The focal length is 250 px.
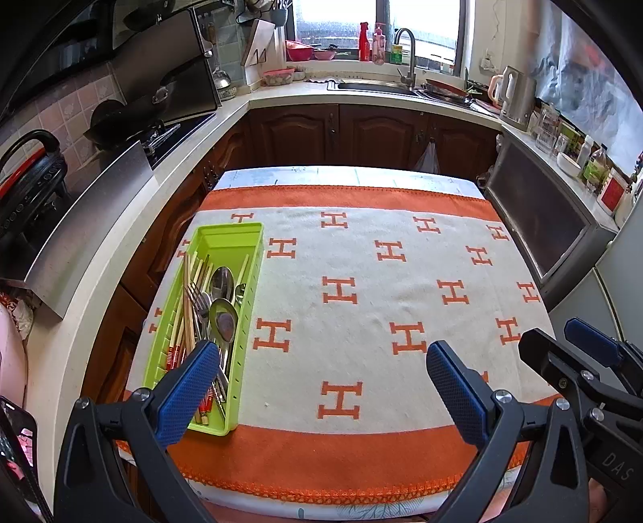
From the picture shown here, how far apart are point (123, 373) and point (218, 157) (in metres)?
0.62

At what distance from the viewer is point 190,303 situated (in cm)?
29.8

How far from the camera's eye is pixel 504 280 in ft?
1.13

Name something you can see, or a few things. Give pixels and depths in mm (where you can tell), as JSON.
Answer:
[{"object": "cabinet", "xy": [546, 225]}, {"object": "sink", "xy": [373, 86], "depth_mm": 927}, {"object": "pan", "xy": [120, 120]}, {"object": "green plastic tray", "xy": [232, 237], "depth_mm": 387}]

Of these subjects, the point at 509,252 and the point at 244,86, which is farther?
the point at 244,86

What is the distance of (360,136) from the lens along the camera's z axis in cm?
88.4

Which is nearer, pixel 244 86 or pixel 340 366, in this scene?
pixel 340 366

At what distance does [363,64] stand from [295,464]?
1614 mm

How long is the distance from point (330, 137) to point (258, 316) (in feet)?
2.75

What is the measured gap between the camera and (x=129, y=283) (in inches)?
13.05

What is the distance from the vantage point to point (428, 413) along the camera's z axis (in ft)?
0.77

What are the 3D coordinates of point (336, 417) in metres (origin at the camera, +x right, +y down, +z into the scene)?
(0.019, 0.161, 0.241)

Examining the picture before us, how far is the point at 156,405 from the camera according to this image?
2.40 inches

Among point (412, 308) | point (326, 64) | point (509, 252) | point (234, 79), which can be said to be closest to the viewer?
point (412, 308)

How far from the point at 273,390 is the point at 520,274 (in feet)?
1.51

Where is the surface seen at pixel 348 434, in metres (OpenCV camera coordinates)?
(0.031, 0.178, 0.228)

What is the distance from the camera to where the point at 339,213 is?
1.469 feet

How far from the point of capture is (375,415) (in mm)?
239
